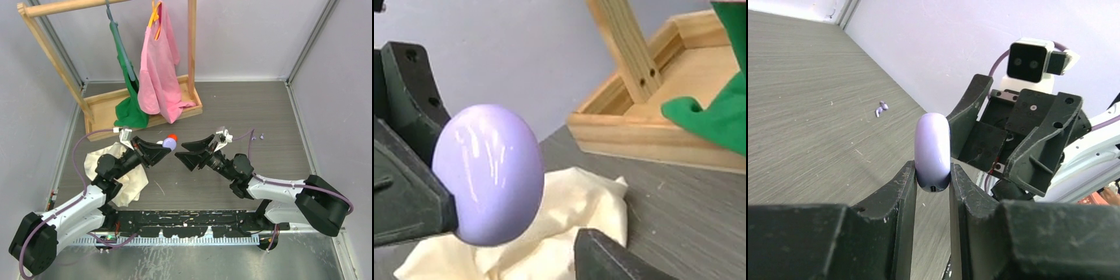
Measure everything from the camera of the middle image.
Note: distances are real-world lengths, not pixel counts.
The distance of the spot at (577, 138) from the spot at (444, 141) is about 19.0 in.
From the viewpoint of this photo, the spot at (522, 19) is 29.2 in away.
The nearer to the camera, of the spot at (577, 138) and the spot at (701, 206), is the spot at (701, 206).
